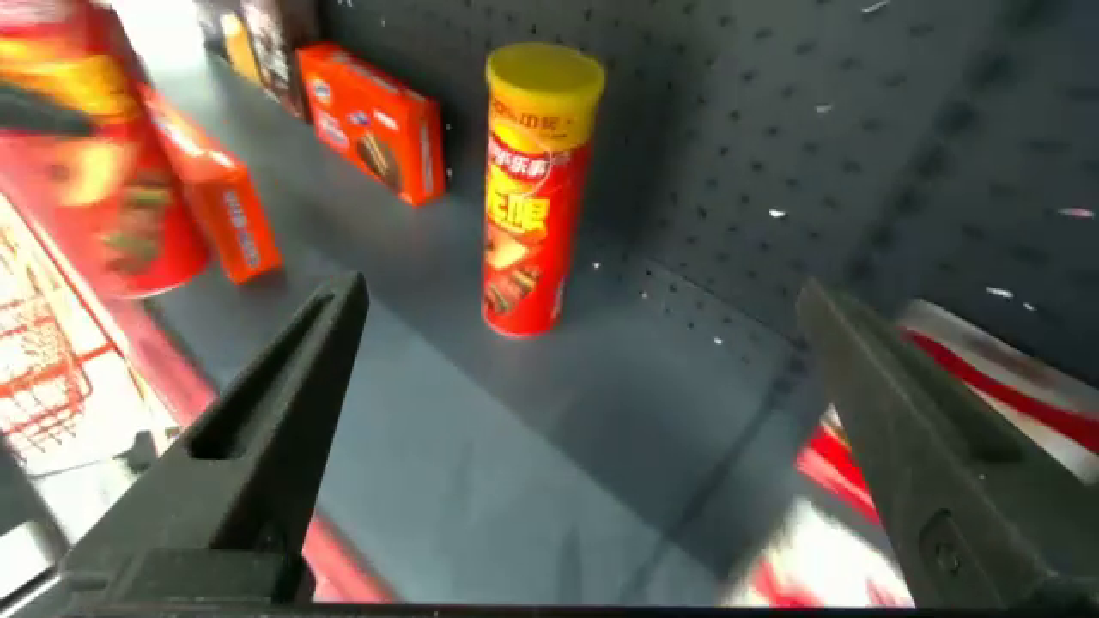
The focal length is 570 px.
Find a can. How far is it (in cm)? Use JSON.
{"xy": [546, 79], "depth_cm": 30.7}
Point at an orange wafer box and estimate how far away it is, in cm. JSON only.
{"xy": [375, 119], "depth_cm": 50.6}
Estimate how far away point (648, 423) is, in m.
0.410
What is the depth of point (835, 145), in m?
0.308
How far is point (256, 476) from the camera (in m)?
0.072
